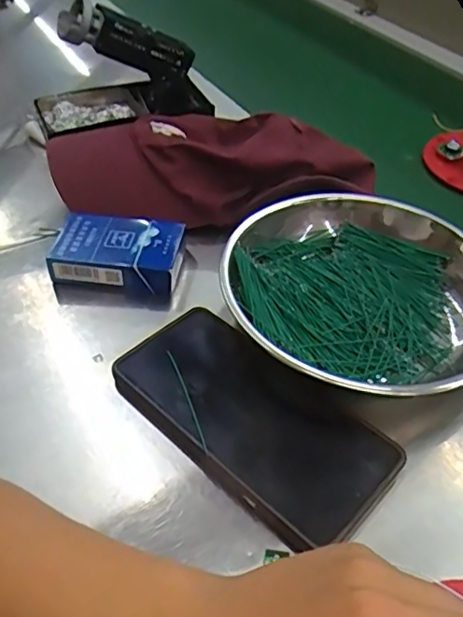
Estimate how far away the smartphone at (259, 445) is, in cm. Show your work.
Opposite edges: (147, 337), (367, 515)
Actual span parallel to the image plane ≈ 16.3 cm
Apparent span = √((367 - 147)² + (515 - 337)²) = 283 px
Focal length ≈ 560 px
Depth = focal length · actual span / apparent span = 560 · 16.3 / 283 = 32.3 cm
